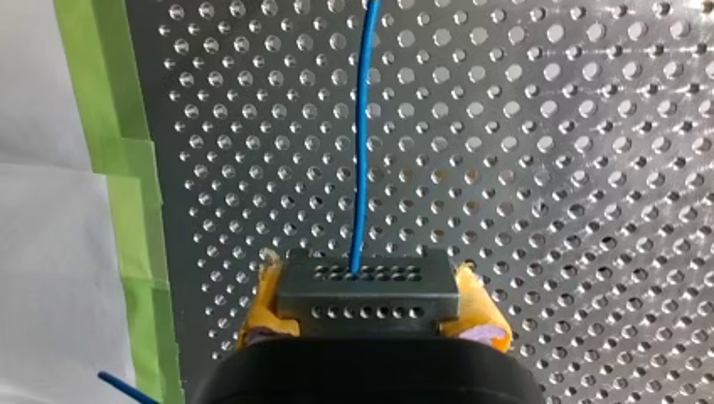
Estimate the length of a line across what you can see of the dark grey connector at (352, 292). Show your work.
True size ≈ 4.1 cm
Endpoints: (277, 292), (457, 292)
Apparent size = 457 − 277 = 180 px
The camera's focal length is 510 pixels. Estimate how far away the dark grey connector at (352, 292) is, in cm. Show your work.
Distance = focal length × true size / apparent size = 510 × 4.1 / 180 = 11.6 cm
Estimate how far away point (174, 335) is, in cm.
39.9
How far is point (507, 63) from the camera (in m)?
0.28
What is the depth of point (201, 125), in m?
0.33
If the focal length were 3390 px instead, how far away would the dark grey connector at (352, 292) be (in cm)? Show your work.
Distance = focal length × true size / apparent size = 3390 × 4.1 / 180 = 77.2 cm
